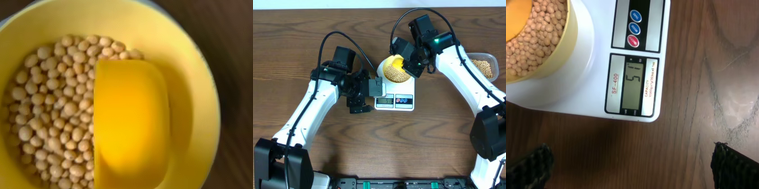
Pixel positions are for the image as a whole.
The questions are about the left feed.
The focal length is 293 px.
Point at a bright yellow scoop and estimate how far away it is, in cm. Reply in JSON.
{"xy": [130, 125], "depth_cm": 12.2}
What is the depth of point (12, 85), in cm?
15.9
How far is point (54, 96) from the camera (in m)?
0.162
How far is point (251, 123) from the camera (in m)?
0.220
